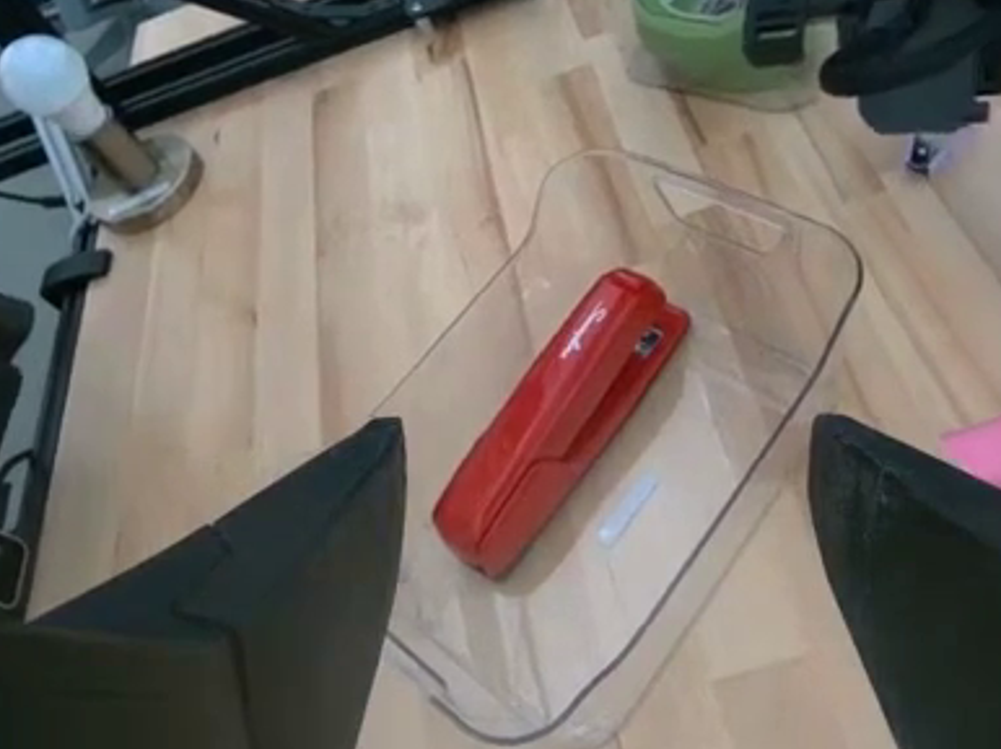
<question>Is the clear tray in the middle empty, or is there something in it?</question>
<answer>The clear tray has a red stapler in it.</answer>
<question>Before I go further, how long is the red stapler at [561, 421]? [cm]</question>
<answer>17.0 cm.</answer>
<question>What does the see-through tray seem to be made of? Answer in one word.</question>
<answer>Plastic</answer>
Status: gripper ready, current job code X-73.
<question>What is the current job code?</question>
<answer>The current job code is X-73.</answer>
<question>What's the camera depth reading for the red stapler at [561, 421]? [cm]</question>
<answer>41.6 cm.</answer>
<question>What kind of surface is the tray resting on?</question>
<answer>A light wooden tabletop</answer>
